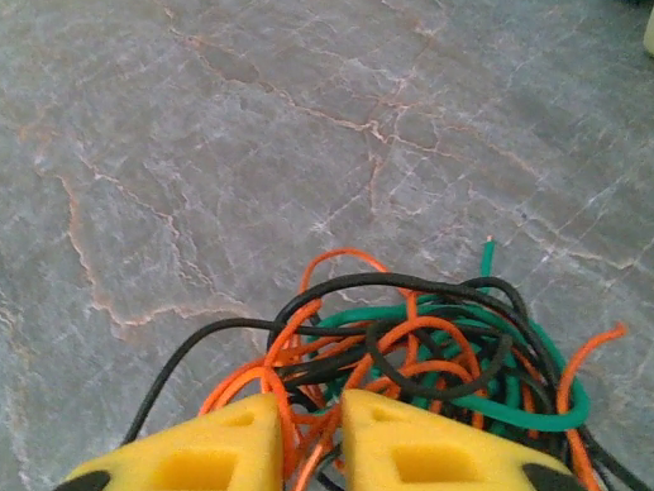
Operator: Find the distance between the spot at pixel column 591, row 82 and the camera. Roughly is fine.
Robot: The spot at pixel column 591, row 82 sits about 196 millimeters away.
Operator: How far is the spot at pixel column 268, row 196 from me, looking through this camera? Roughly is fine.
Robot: 192 millimeters from the camera.
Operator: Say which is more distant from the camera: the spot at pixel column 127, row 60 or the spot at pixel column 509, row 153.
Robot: The spot at pixel column 127, row 60 is more distant.
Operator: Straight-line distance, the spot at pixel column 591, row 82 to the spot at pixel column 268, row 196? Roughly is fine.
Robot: It comes to 136 millimeters.
